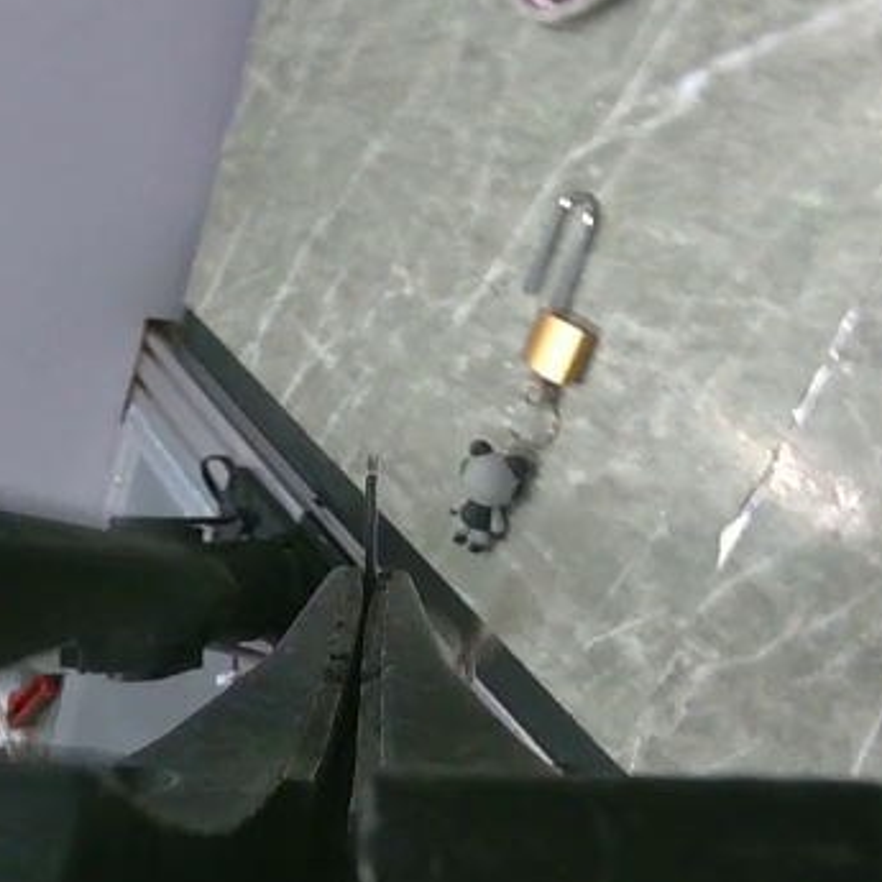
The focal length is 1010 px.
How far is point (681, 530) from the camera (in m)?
0.411
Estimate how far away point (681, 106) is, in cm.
41.5
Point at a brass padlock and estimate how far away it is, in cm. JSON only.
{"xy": [561, 341], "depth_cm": 45.2}
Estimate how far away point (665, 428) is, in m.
0.418
